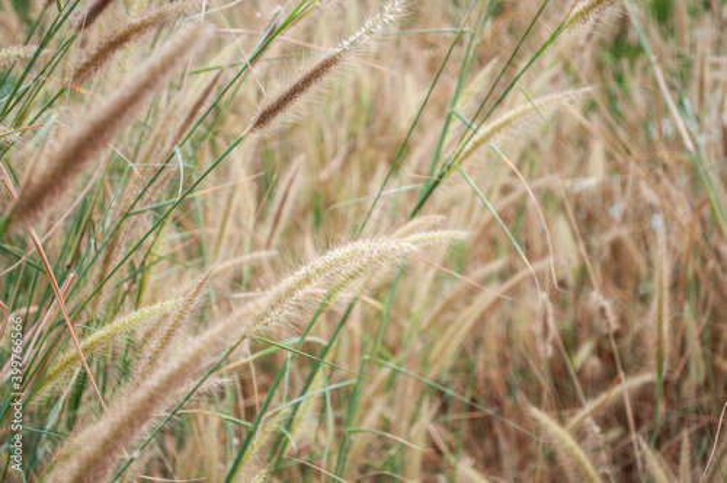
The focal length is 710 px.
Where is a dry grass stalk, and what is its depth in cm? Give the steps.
Position in the image: (102, 127)
Edge pixels: (12, 220), (204, 25)
Apparent span = sqrt((204 - 12)**2 + (220 - 25)**2) = 274 px
Actual span ~ 13.0 cm
Depth = focal length * actual span / apparent span = 710 * 13.0 / 274 = 33.7 cm
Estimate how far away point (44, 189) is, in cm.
33.8
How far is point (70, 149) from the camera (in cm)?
33.1
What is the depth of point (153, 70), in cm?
33.7
